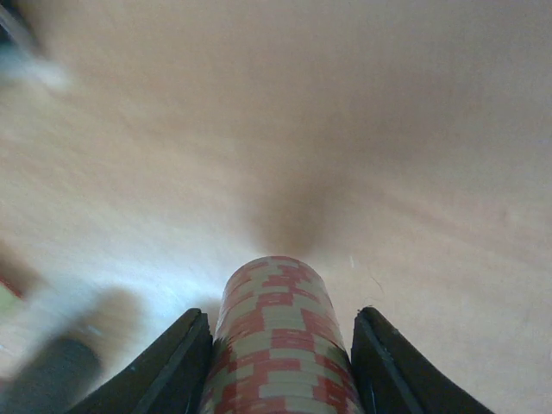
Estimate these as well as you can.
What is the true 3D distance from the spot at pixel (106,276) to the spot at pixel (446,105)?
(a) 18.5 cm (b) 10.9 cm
(a) 18.5 cm

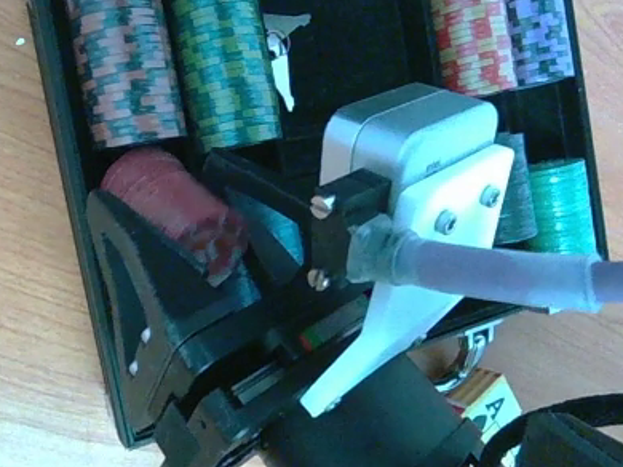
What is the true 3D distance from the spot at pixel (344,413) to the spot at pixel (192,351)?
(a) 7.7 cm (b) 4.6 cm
(b) 4.6 cm

